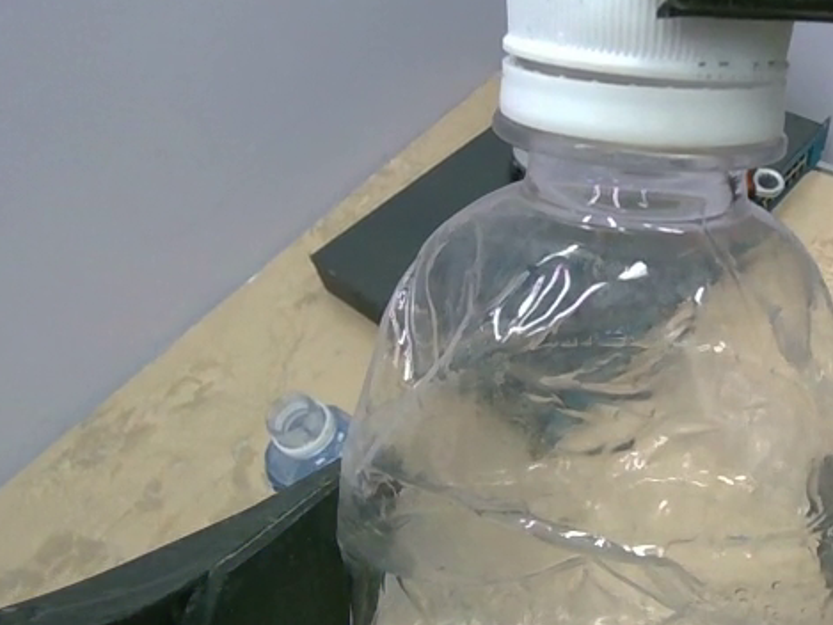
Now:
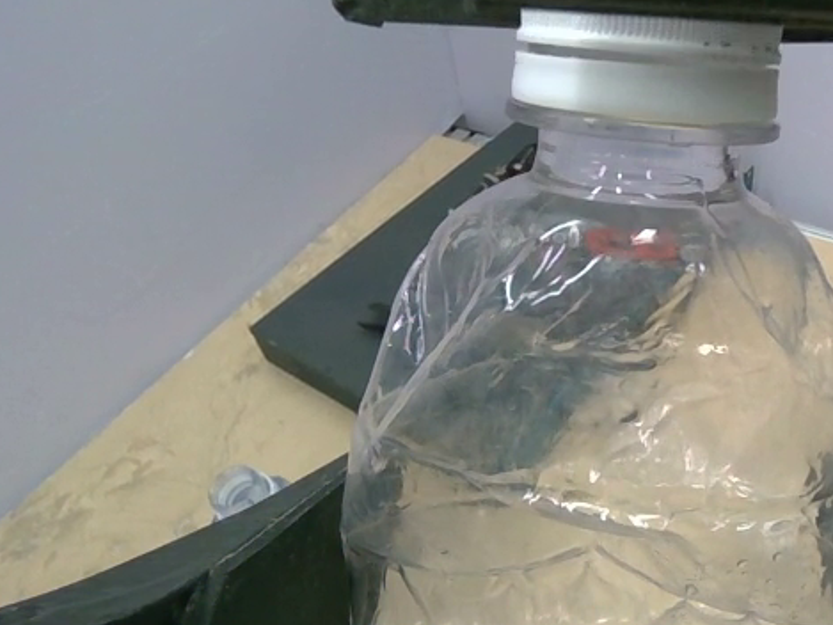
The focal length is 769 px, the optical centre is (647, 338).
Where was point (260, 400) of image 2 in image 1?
[318, 329]
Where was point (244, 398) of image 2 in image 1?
[303, 326]
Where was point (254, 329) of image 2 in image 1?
[315, 258]
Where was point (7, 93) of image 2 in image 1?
[82, 4]
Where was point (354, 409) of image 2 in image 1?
hidden
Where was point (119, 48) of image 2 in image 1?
out of view
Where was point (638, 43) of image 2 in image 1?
moved
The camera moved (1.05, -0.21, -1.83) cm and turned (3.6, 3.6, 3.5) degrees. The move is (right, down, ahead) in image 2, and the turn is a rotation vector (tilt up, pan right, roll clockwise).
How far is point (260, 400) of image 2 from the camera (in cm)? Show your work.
Match in image 1: (318, 329)
Lens distortion: small
Without the rotation = (318, 329) rotated by (-3.6, -3.6, -3.5) degrees = (260, 400)
Disparity in x = 260 - 260 = 0 px, too small to triangulate
Depth: about 69.5 cm
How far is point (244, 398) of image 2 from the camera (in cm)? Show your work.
Match in image 1: (303, 326)
Lens distortion: small
Without the rotation = (303, 326) rotated by (-3.6, -3.6, -3.5) degrees = (244, 398)
Disparity in x = 244 - 244 = 0 px, too small to triangulate
Depth: about 69.7 cm
